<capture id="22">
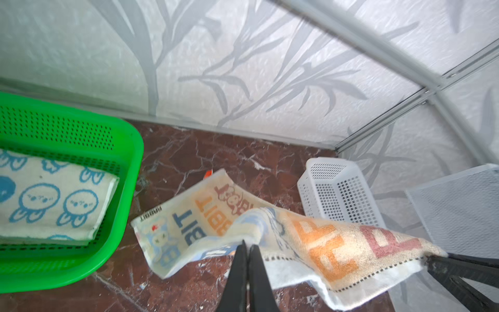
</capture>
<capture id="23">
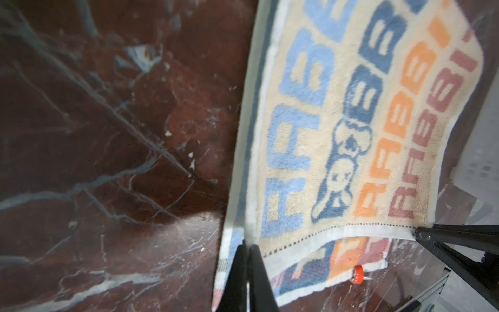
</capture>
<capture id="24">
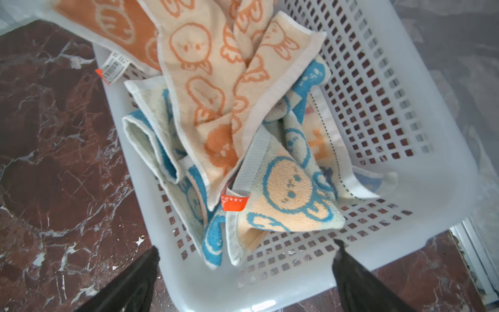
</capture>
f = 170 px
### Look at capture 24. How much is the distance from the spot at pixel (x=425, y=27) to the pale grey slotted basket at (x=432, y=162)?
around 22.0 cm

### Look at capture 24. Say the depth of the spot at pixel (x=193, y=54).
around 21.6 cm

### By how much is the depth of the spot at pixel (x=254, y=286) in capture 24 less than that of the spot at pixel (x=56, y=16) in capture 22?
15.3 cm

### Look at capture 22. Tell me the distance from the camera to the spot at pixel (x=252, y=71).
around 45.6 cm

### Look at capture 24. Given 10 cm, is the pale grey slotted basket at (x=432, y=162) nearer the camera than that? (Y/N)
N

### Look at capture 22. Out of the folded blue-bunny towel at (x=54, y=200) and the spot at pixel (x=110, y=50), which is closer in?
the folded blue-bunny towel at (x=54, y=200)

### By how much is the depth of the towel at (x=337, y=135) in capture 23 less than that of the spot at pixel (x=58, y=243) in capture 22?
16.3 cm

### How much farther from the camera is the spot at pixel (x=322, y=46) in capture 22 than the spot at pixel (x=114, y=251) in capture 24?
17.1 cm

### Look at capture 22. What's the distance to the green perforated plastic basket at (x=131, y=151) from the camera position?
around 36.9 cm

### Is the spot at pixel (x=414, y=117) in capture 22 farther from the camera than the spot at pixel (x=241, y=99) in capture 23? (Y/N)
Y

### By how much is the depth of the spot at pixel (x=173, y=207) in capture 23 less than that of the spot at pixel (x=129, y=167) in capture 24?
5.6 cm

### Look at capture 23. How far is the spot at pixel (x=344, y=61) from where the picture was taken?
around 11.5 cm

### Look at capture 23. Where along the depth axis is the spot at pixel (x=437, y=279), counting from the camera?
around 48.3 cm

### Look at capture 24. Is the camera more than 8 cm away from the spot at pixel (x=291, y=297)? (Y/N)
Y

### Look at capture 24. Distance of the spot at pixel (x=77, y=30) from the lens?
around 15.3 cm

